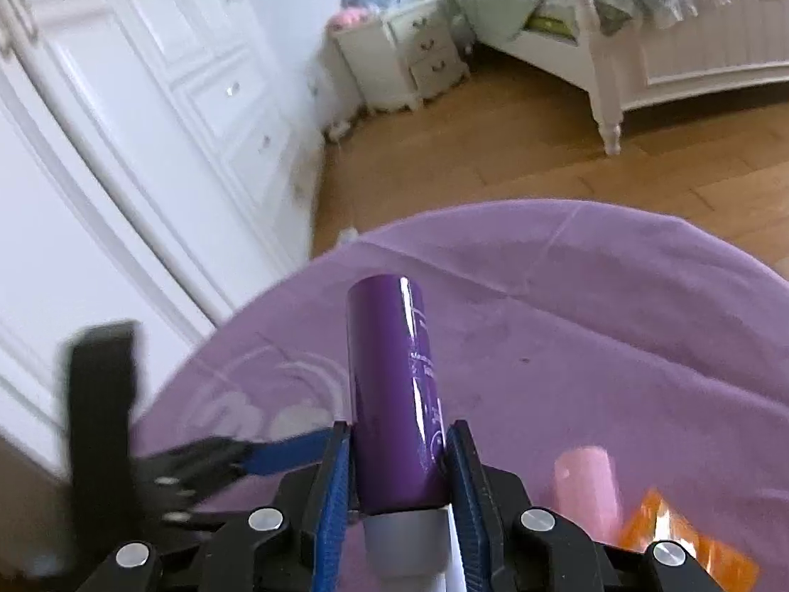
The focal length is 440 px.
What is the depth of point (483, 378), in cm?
25.5
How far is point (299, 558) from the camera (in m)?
0.073
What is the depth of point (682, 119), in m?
1.319
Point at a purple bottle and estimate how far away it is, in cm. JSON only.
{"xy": [397, 434], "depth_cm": 11.6}
